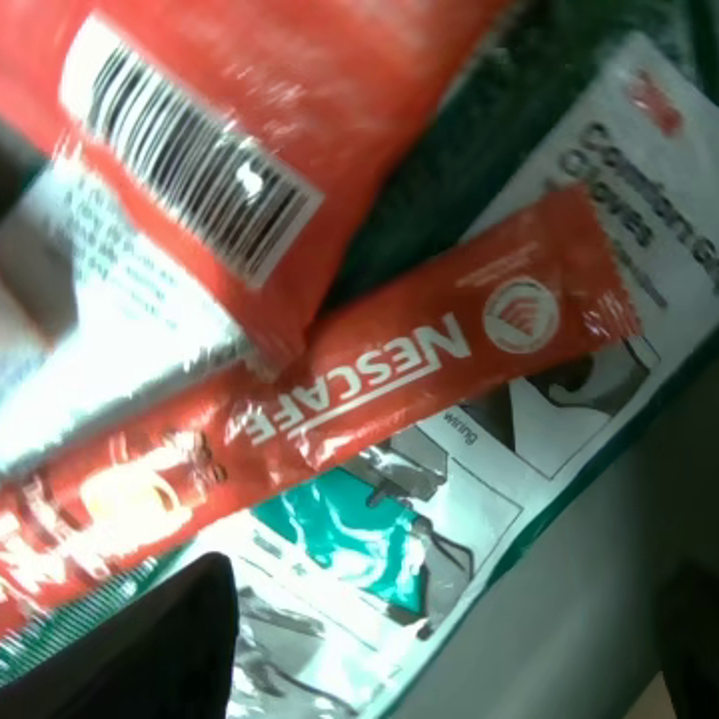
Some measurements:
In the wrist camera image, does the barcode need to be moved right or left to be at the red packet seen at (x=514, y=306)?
right
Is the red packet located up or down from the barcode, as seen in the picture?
down
